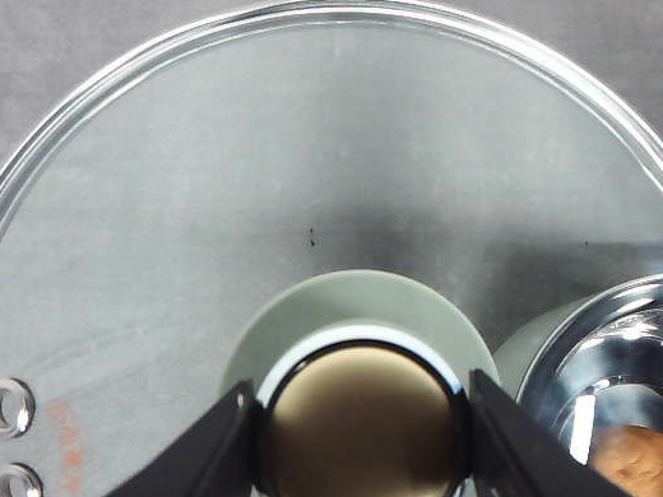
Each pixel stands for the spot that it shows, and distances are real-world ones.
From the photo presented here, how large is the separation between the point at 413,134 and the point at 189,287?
237mm

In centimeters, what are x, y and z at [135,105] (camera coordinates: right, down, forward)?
(-17.6, -13.0, 54.0)

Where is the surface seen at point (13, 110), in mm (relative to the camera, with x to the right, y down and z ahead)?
(-284, -124, 543)

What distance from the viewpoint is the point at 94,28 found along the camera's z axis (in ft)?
1.86

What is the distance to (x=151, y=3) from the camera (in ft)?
1.89

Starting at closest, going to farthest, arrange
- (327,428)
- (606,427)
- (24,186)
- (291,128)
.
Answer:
(327,428) → (24,186) → (606,427) → (291,128)

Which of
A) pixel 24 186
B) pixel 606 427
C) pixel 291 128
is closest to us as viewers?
pixel 24 186

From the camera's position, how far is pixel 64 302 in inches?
19.09

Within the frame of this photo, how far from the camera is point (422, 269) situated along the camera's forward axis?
0.48m

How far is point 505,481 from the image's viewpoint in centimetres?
9.4

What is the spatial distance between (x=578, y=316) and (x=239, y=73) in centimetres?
37.5

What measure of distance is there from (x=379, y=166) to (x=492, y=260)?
0.425 ft

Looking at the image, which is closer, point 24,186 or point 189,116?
point 24,186

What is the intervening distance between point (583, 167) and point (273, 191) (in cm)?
27.6

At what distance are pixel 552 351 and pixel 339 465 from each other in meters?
0.26

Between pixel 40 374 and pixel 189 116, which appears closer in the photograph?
pixel 40 374

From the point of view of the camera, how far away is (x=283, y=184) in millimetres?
512

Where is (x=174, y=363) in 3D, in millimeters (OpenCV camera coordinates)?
(-124, 91, 467)

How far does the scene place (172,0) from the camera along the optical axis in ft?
1.89

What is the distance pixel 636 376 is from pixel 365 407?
0.31 m

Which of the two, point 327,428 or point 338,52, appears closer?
point 327,428

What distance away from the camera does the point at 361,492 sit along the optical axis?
110 mm

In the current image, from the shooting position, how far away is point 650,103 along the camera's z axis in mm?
520
